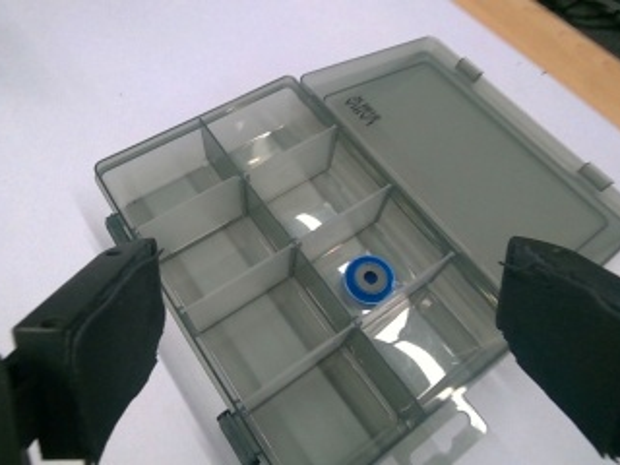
[INFO] grip width for the blue disc: 0.029 metres
[INFO] the lid at (491, 177)–the blue disc at (369, 274) distance: 0.113 metres
